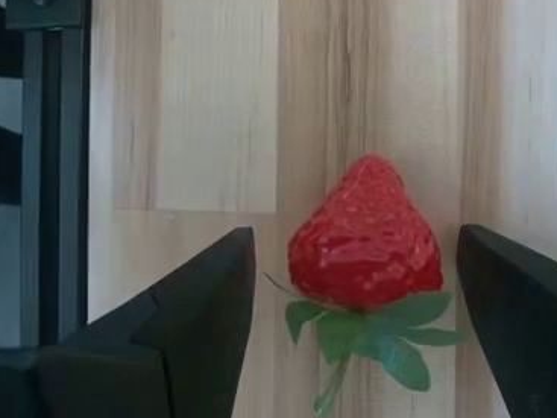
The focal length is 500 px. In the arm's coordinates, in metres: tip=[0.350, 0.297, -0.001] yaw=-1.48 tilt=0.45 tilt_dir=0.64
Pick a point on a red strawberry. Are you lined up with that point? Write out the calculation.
Red strawberry: pixel (365, 256)
Spot straight below the gripper: (359, 244)
Error right in the picture ~ 0.004 m
Error up in the picture ~ 0.001 m
Picture right, in the arm's axes = (cos(yaw), sin(yaw)) = (cos(-1.48), sin(-1.48)) = (0.091, -0.996)
Picture up, in the arm's axes = (-sin(yaw), cos(yaw)) = (0.996, 0.091)
Move = error right * picture right + error up * picture up = 0.004 * (0.091, -0.996) + 0.001 * (0.996, 0.091) = (0.001, -0.004) m
New position = tip + move = (0.350, 0.297) + (0.001, -0.004) = (0.351, 0.293) m
Length of the move = sqrt(0.001**2 + (-0.004)**2) = 0.004 m
Lined up (within 0.02 m)? 0.004 < 0.02, so yes
